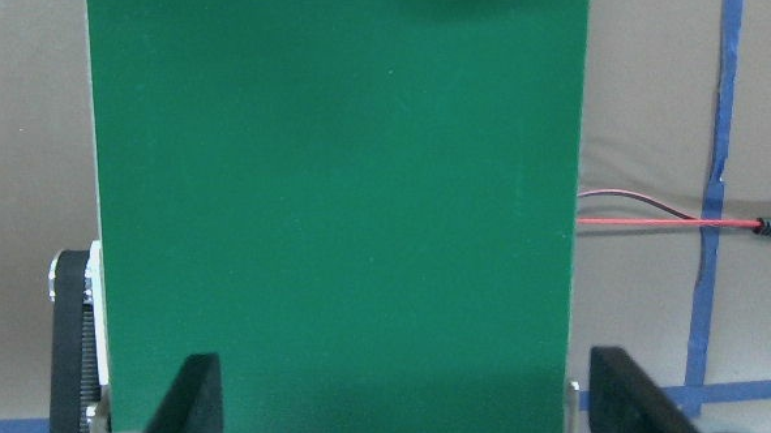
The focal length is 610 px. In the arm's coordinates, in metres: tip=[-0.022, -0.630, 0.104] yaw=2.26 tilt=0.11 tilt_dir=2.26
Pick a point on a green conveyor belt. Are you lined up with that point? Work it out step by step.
Green conveyor belt: pixel (337, 50)
Going straight down, the gripper lands at: (381, 312)
Offset right in the image: about -0.013 m
Offset up in the image: about 0.083 m
Image right, in the arm's axes = (cos(yaw), sin(yaw)) = (cos(2.26), sin(2.26)) = (-0.636, 0.772)
Image up, in the arm's axes = (-sin(yaw), cos(yaw)) = (-0.772, -0.636)
Move = offset right * image right + offset up * image up = -0.013 * (-0.636, 0.772) + 0.083 * (-0.772, -0.636) = (-0.056, -0.063) m
Target = tip + move = (-0.022, -0.630) + (-0.056, -0.063) = (-0.078, -0.693) m
Length of the move = sqrt((-0.056)^2 + (-0.063)^2) = 0.084 m
Lined up (within 0.02 m)? 0.084 >= 0.02, so no
